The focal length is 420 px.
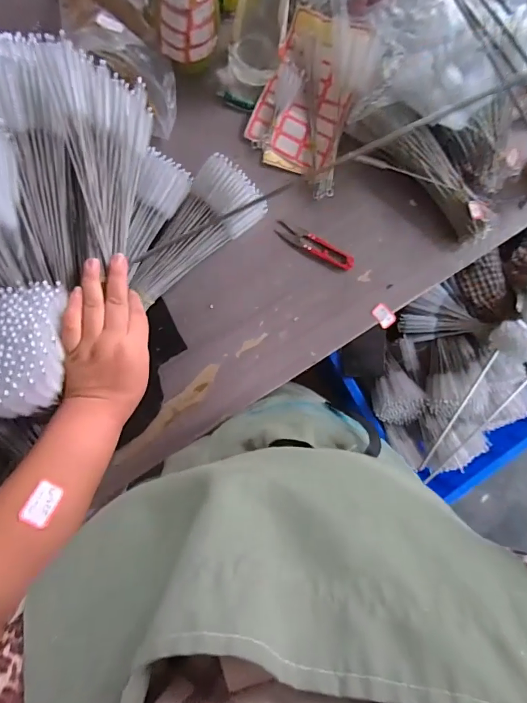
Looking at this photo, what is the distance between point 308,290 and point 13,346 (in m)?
0.385

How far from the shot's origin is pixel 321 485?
0.198 m

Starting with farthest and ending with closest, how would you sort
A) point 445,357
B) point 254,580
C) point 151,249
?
point 445,357 → point 151,249 → point 254,580

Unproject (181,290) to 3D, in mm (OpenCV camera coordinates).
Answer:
(-113, -83, 578)

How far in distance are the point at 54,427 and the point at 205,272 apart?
11.40 inches

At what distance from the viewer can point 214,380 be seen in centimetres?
59.2

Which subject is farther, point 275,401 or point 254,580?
point 275,401

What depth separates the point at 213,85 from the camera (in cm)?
60.0

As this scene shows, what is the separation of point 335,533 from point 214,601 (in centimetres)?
5.8

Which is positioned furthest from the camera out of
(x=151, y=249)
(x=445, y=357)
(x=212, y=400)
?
(x=445, y=357)

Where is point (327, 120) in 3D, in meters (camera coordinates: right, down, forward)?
(0.089, -0.321, 0.599)

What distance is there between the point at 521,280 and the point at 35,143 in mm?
775

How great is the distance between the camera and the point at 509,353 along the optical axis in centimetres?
67.3

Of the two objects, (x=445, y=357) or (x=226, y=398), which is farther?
(x=445, y=357)

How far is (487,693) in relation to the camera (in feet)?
0.422

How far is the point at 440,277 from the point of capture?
63.4 centimetres

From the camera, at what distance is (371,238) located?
61.7cm

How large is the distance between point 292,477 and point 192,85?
596 mm

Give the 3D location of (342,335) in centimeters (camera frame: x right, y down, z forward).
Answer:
(11.4, -2.3, 61.5)

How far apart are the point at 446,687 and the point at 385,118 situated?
0.603 meters

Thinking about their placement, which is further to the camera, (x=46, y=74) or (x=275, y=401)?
(x=275, y=401)

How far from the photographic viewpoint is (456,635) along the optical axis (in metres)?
0.142

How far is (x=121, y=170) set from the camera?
17.12 inches
